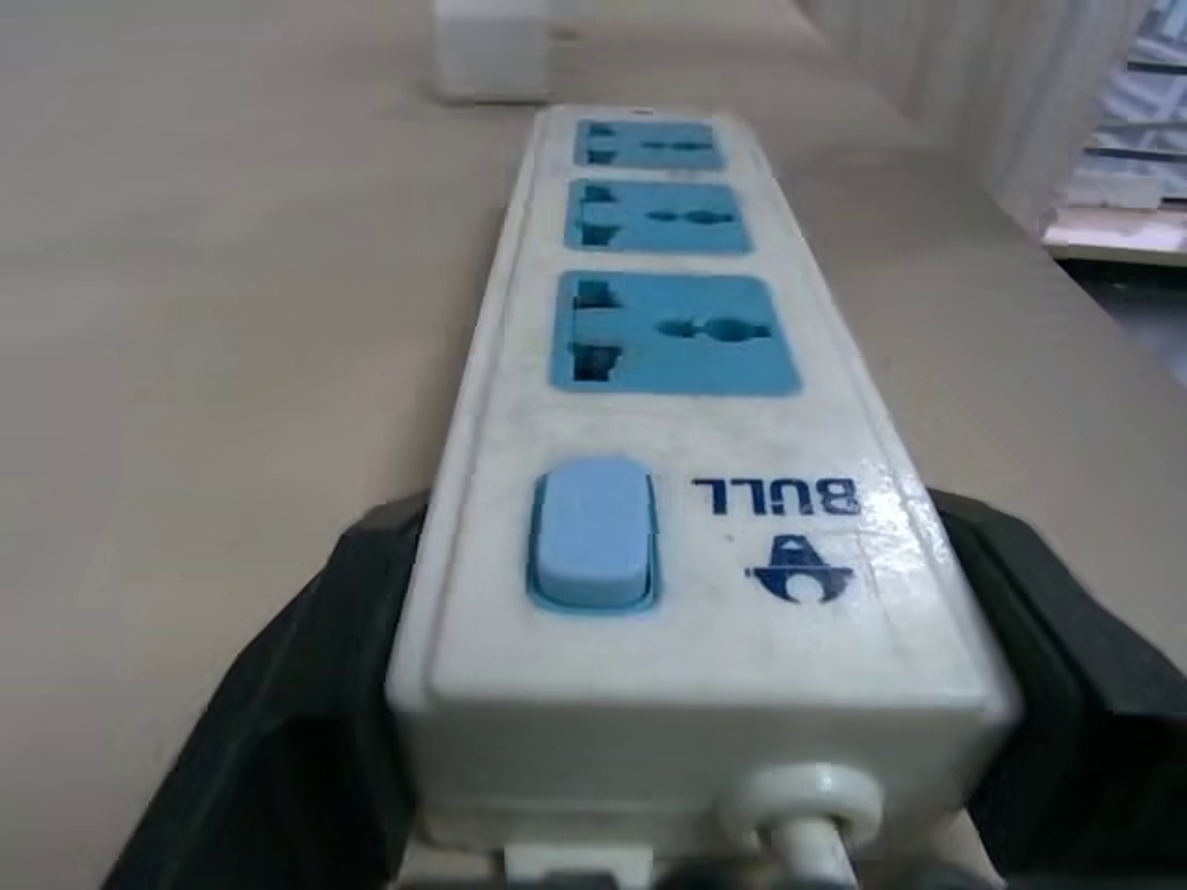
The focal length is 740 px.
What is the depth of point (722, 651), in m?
0.07
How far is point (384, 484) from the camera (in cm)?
11.8
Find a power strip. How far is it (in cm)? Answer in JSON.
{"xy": [694, 631], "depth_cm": 6.7}
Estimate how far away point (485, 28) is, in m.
0.25
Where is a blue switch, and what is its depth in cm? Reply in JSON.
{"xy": [590, 564], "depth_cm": 6.9}
